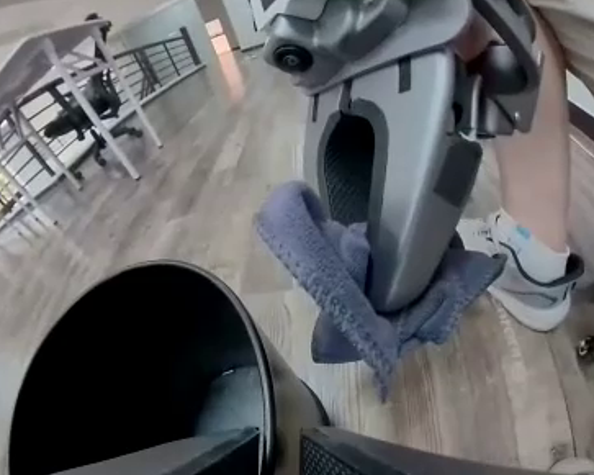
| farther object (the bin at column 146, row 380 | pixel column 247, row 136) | Pixel column 247, row 136 |
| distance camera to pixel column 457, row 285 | 105 mm |
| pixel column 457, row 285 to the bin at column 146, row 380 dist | 241 mm |
